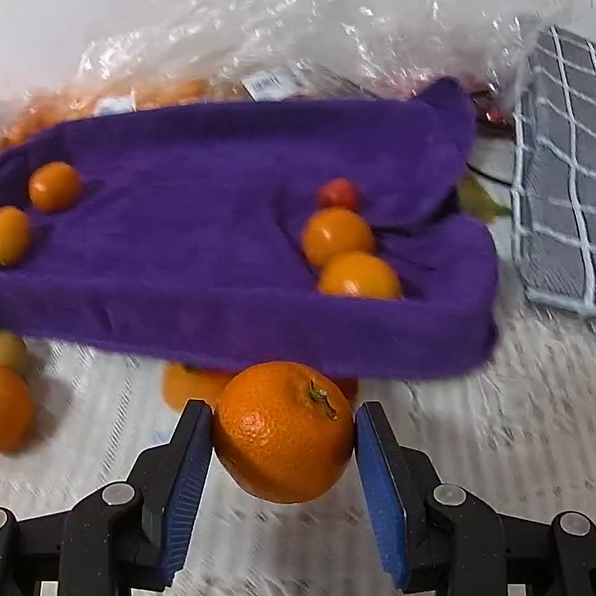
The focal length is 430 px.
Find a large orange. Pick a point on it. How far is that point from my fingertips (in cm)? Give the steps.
Where the fingertips would meet: at (287, 421), depth ≈ 12.9 cm
Large orange: at (281, 419), depth ≈ 9.9 cm
Ahead = object depth − fingertip depth = 9.9 − 12.9 = -3.0 cm
Right of the fingertips ≈ -0.2 cm
Down from the fingertips ≈ -0.9 cm
Total distance = √(ahead² + right² + down²) = √((-3.0)² + (-0.2)² + (-0.9)²) = 3.1 cm
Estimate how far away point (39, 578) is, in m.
0.060
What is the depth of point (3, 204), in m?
0.280
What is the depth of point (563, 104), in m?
0.243
